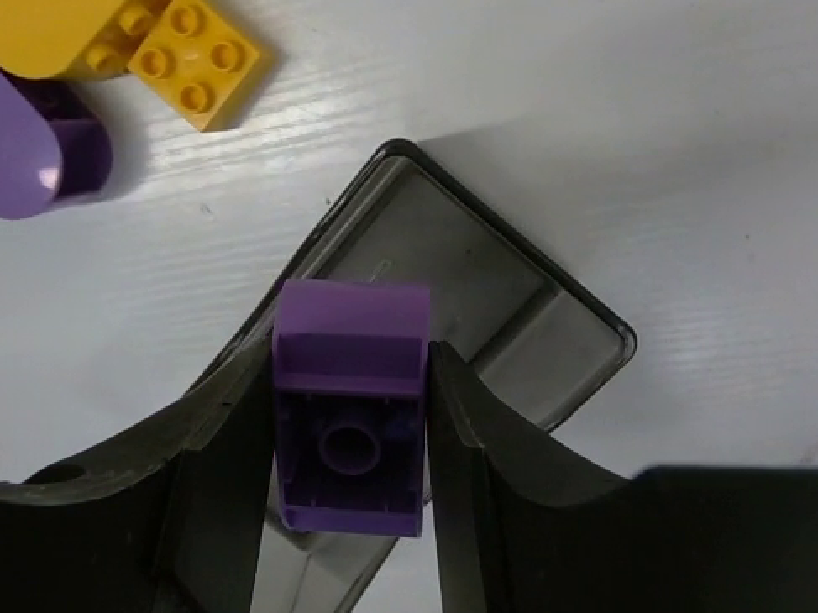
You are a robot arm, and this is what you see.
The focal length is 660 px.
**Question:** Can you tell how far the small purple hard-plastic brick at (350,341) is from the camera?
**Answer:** 13.1 cm

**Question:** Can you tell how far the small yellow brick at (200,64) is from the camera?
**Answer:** 20.0 cm

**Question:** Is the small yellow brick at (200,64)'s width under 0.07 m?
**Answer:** yep

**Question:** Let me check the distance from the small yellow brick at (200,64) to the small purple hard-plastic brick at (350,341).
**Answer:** 11.4 cm

